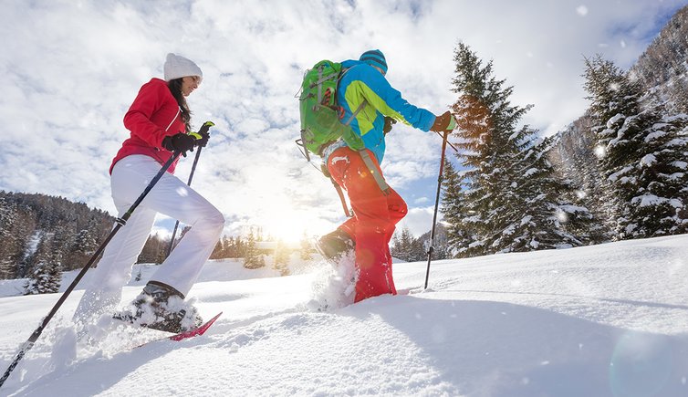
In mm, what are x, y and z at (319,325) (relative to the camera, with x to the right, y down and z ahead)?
(-130, 680, 1701)

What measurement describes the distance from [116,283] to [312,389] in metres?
2.29

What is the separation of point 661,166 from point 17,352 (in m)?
20.9

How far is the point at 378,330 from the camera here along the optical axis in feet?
4.60

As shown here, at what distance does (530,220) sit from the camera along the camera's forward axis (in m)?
13.4

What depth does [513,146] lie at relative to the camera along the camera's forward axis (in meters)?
14.8

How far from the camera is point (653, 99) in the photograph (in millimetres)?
15516

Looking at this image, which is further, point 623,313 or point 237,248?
point 237,248

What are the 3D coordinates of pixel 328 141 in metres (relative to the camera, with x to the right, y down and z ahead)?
(-0.14, -0.53, 2.91)

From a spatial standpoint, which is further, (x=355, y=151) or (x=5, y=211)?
(x=5, y=211)

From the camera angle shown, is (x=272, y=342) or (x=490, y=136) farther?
(x=490, y=136)

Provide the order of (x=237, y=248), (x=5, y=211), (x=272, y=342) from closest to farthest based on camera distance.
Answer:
(x=272, y=342), (x=237, y=248), (x=5, y=211)

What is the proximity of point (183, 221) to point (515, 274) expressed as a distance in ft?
8.28

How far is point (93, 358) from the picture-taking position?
70.1 inches

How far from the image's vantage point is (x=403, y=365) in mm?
1047

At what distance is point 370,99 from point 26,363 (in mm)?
2918

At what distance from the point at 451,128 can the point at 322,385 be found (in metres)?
2.44

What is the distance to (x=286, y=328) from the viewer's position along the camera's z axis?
1.72 metres

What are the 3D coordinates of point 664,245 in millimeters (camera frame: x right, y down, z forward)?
(2609, 386, 2582)

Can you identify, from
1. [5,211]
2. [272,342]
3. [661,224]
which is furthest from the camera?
[5,211]

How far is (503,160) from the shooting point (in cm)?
1477

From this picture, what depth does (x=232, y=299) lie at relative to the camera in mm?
3764

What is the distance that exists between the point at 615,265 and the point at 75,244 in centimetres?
8828
